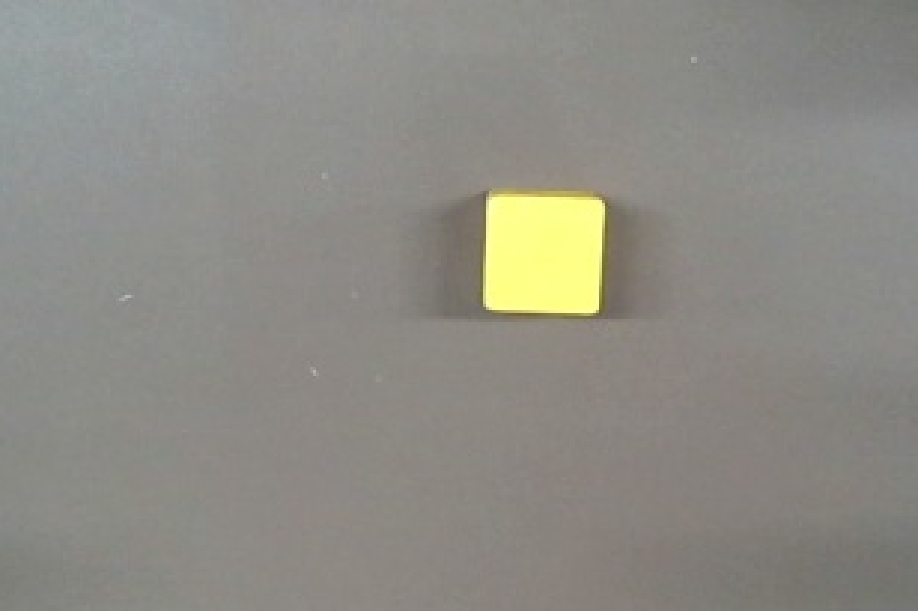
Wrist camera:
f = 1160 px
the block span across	5.5 cm
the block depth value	49.3 cm
